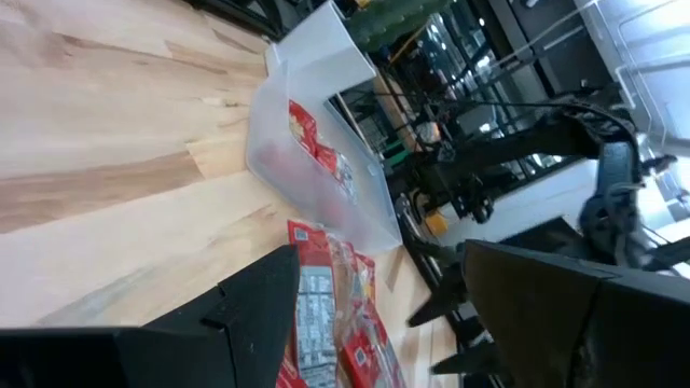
How far does the camera sit from pixel (629, 362)? Answer in a sentence.
Pixel (629, 362) is at a depth of 4.6 cm.
How far does the camera sit from pixel (521, 42)? Answer in a sentence.
Pixel (521, 42) is at a depth of 373.0 cm.
How far does the camera sit from pixel (533, 40)? Answer in a sentence.
Pixel (533, 40) is at a depth of 370.6 cm.
How far does the camera sit from pixel (333, 225)? Answer in a sentence.
Pixel (333, 225) is at a depth of 46.6 cm.
How far does the camera sit from pixel (533, 195)? Answer in a sentence.
Pixel (533, 195) is at a depth of 365.7 cm.
How far does the camera sit from pixel (437, 274)? Answer in a sentence.
Pixel (437, 274) is at a depth of 81.6 cm.
